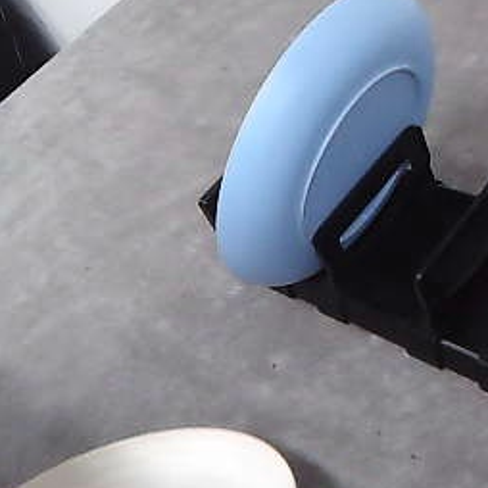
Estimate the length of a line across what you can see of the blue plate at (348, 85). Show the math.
Real size ≈ 18.6 cm
Edge pixels: (226, 266), (415, 1)
Size in the image = √((415 - 226)² + (266 - 1)²) = 325 px
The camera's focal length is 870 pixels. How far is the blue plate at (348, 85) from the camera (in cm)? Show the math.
Distance from the camera = focal length × real size / size in the image = 870 × 18.6 / 325 = 49.8 cm
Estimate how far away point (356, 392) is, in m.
0.517
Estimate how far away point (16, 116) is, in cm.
94.1
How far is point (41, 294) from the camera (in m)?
0.704
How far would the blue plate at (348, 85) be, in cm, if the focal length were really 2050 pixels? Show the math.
Distance from the camera = focal length × real size / size in the image = 2050 × 18.6 / 325 = 117.3 cm
